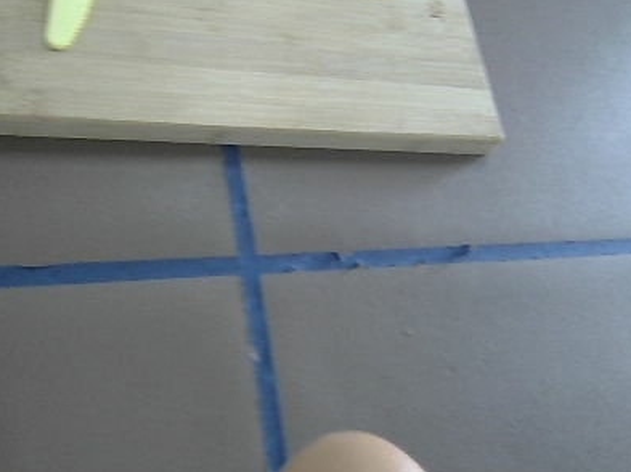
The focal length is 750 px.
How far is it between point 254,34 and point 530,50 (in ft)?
0.70

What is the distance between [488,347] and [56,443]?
0.22 metres

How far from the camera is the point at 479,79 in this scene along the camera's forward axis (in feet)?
1.51

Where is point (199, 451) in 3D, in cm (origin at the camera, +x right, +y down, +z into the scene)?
(-4.9, 9.2, 31.8)

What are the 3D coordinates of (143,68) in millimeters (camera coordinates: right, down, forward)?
(-85, -83, 367)

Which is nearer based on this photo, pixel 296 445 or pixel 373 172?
pixel 296 445

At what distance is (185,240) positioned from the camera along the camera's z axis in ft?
1.17

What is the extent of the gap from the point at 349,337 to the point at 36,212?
0.16 m

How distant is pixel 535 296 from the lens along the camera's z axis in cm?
42.6

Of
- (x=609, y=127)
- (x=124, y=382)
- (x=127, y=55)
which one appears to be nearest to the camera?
(x=124, y=382)

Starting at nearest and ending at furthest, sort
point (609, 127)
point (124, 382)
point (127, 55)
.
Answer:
point (124, 382) → point (127, 55) → point (609, 127)

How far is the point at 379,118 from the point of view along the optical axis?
0.41 meters

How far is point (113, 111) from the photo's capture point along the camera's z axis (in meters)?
0.35

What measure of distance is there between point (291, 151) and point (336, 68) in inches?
2.22

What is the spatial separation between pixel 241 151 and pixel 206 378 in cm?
12.2

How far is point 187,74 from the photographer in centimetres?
37.5

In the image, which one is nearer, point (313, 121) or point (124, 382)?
point (124, 382)

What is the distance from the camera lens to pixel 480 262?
421 millimetres

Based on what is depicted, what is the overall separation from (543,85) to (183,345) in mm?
312

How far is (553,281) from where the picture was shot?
437 millimetres

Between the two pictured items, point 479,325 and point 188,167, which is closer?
point 188,167

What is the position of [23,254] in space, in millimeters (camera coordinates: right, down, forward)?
(-127, 8, 323)

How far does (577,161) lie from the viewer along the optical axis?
488 mm
